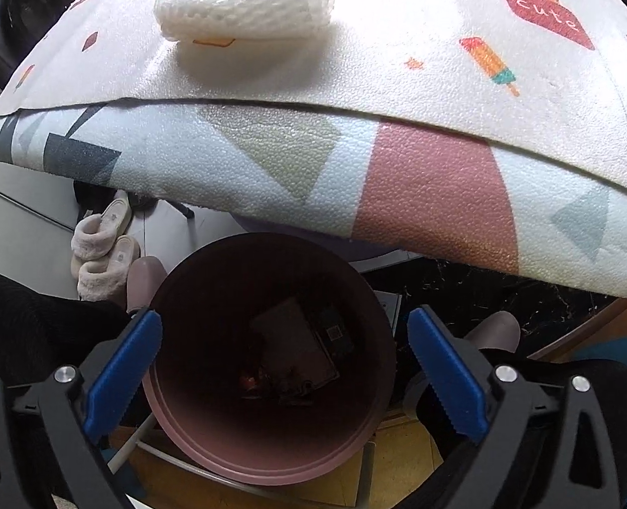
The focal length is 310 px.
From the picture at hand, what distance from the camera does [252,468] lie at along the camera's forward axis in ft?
0.830

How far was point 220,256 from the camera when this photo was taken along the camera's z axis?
0.312m

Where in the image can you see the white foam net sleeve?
[246, 11]

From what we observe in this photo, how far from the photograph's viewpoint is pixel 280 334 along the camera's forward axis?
47.4 cm

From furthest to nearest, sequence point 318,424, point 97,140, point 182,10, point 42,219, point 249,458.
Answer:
point 42,219
point 318,424
point 249,458
point 97,140
point 182,10

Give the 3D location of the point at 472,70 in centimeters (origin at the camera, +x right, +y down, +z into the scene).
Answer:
(9.7, -10.5, 14.1)

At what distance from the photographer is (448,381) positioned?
8.6 cm

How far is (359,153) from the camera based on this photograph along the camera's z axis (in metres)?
0.140

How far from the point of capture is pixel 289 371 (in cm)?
46.7

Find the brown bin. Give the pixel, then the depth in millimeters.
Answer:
[270,460], 270 millimeters

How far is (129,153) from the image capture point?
0.537 feet

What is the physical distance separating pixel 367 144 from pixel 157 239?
0.694 metres

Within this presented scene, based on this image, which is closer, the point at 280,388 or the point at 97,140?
the point at 97,140

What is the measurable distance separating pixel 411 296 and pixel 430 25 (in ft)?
1.709

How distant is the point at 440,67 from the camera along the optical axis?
0.472 ft

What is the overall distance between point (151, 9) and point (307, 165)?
270 millimetres

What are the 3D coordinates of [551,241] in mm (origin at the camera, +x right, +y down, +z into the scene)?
(119, -3, 120)

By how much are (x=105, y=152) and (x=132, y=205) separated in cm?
65.4

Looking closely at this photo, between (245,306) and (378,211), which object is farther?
(245,306)
